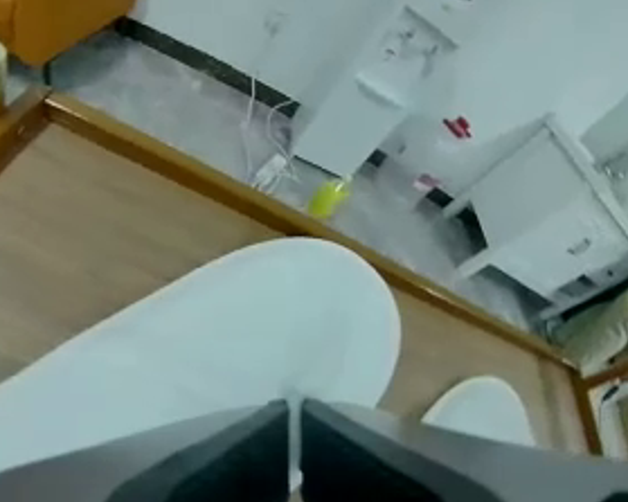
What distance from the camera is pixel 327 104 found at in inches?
46.75

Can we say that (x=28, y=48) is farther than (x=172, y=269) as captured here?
Yes

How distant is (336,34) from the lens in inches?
48.02

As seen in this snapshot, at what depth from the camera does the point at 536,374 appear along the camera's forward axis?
338mm

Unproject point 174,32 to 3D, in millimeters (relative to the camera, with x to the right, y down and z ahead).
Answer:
(-586, -934, 1215)

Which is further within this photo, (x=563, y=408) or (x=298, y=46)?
(x=298, y=46)

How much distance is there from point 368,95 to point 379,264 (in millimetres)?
1083

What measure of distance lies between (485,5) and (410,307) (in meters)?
1.413

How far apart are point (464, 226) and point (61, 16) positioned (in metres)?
2.139

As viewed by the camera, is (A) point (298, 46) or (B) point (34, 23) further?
(A) point (298, 46)

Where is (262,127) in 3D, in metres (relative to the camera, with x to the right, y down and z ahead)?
(-0.216, -0.526, 1.368)

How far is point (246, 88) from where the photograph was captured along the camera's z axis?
141.1 cm

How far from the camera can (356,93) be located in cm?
114.5

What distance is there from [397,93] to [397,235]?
2.087ft

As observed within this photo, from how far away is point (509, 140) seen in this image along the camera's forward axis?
1.542 meters

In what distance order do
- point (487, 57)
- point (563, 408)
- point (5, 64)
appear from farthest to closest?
point (487, 57), point (563, 408), point (5, 64)

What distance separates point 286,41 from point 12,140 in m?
1.381

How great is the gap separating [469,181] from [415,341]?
1.756 metres

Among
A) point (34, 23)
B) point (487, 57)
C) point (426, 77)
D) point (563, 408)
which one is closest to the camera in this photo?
point (563, 408)

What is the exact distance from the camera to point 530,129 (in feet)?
4.853

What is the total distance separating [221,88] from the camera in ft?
4.452

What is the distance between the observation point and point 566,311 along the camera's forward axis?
215.7cm

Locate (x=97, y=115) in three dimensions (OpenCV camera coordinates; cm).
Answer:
(-12.0, -7.5, 16.0)
